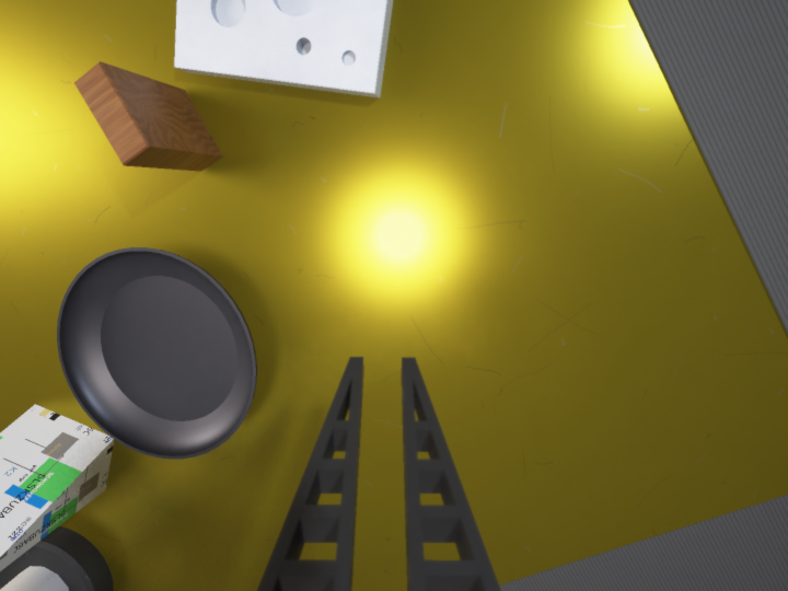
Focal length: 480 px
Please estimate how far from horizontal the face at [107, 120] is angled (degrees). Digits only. 0
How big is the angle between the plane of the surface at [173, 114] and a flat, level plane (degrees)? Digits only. 90
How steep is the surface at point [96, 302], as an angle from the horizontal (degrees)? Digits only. 26
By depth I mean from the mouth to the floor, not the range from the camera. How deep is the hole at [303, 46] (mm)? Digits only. 10
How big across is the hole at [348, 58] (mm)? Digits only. 8
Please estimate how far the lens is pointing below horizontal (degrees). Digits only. 74
